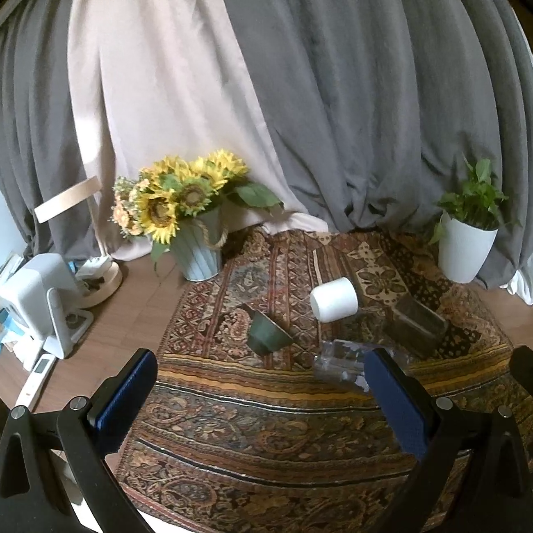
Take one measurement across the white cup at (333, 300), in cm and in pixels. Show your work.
True size ≈ 6.5 cm
Opposite edges: (327, 282), (339, 319)
Size in pixels = √((339 − 327)² + (319 − 282)²) = 39 px
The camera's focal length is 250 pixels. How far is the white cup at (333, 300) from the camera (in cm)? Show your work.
Depth = focal length × true size ÷ size in pixels = 250 × 6.5 ÷ 39 = 41.7 cm
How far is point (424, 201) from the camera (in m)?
0.51
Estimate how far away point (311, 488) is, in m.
0.21
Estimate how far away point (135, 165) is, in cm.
52.3
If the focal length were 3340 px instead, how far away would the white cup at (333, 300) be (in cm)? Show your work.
Depth = focal length × true size ÷ size in pixels = 3340 × 6.5 ÷ 39 = 556.7 cm
